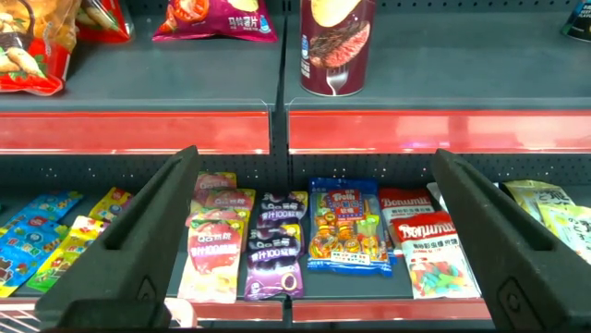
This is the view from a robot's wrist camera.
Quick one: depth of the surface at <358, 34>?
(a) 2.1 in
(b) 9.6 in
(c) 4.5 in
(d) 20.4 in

b

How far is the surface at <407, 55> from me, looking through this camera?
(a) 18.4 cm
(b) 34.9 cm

b

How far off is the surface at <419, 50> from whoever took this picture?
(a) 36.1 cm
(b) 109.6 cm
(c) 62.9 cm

a

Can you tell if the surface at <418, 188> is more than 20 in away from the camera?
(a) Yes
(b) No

a

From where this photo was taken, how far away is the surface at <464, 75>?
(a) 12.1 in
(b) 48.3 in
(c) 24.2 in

a

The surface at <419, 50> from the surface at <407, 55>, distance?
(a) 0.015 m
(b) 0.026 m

b

